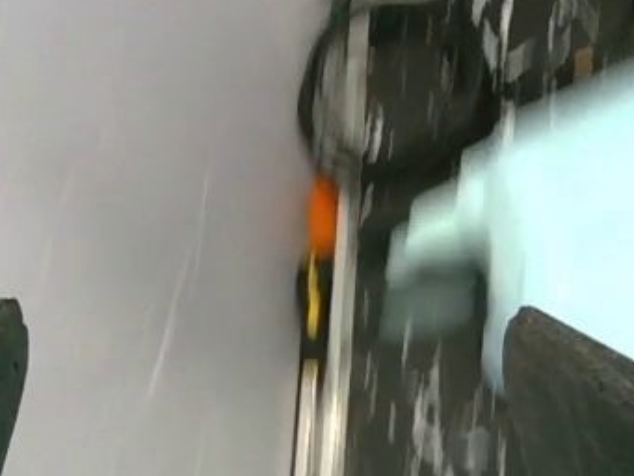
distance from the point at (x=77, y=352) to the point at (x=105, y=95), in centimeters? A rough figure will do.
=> 15 centimeters.
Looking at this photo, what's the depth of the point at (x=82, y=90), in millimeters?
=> 464 millimeters.
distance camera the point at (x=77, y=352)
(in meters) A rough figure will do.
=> 0.45 meters.
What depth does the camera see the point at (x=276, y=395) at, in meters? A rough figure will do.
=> 0.65 meters.
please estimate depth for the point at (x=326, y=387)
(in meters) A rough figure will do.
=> 0.64 meters.
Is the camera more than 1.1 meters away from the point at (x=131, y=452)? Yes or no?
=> No.
